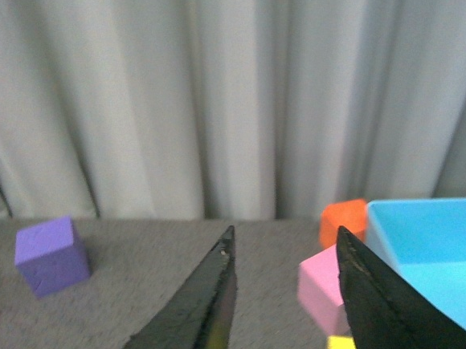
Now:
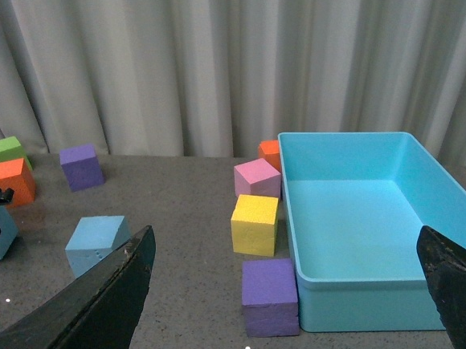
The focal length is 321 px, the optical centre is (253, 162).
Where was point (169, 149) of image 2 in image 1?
[185, 208]
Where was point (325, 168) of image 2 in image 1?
[429, 245]
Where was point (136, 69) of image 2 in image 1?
[134, 101]
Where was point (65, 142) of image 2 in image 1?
[32, 205]
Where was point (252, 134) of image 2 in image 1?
[303, 184]
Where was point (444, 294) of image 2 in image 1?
on the gripper
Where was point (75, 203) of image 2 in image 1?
[40, 325]
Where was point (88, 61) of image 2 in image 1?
[60, 89]
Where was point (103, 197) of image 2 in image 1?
[87, 309]
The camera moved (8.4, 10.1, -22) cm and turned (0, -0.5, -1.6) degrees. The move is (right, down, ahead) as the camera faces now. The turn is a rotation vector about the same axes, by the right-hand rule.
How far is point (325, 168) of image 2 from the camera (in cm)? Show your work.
Match in image 1: (429, 245)
Lens distortion: small
Without the rotation = (429, 245) rotated by (0, 0.5, 1.6) degrees = (430, 250)
Disparity in x = 430 − 325 = 105 px
Pixels from centre = 430 − 253 = 177 px
Depth = (focal length × move right − pixels from centre × move ahead) ÷ disparity = (321 × 8.4 − 177 × (-22)) ÷ 105 = (2696.4 − (-3894)) ÷ 105 = 6590.4 ÷ 105 = 62.8 cm
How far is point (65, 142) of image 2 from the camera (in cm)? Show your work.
Match in image 1: (32, 205)
Lens distortion: small
Without the rotation = (32, 205) rotated by (0, 0.5, 1.6) degrees = (35, 199)
Disparity in y = 199 − 142 = 57 px
Pixels from centre = 199 − 162 = 37 px
Depth = (focal length × move down − pixels from centre × move ahead) ÷ disparity = (321 × 10.1 − 37 × (-22)) ÷ 57 = (3242.1 − (-814)) ÷ 57 = 4056.1 ÷ 57 = 71.2 cm
